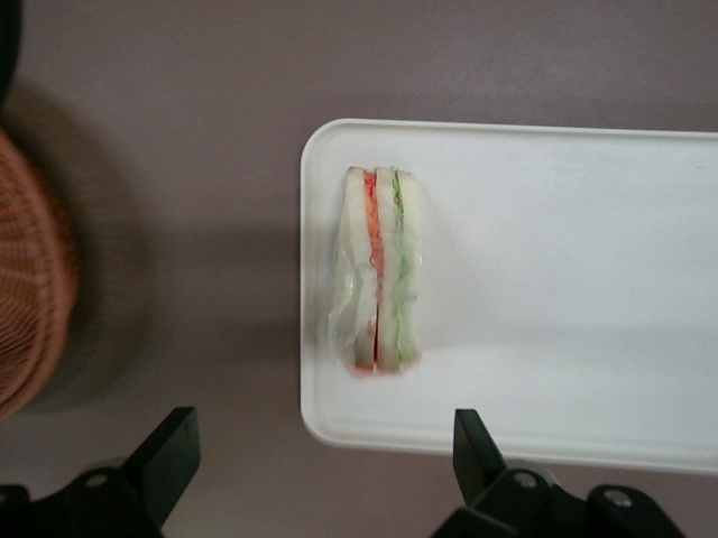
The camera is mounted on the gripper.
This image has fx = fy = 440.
How far into the scene is the surface at (530, 147), counting from the camera? Give it in millimeters. No need to be exact. 303
Report the depth value at the surface at (206, 86). Give it in millimeters. No need to be exact. 311
Depth reading at the sandwich seen at (379, 270)? Give it in millimeters. No need to be exact. 273
How far off is the surface at (495, 80) from whoever took this picture? Give it in millimeters. No need to be exact. 295
how far is the surface at (480, 196) from the sandwich seen at (379, 270) in real life
Give it in millimeters. No need to be exact. 100
Is it the surface at (507, 280) or the surface at (187, 432) that's farther from the camera? surface at (507, 280)
From the camera, how far is the surface at (480, 196)? Give it in millimeters. No need to be exact. 314
What's the camera's distance to the surface at (546, 407)? Give it in millimeters. No need to be exact. 354
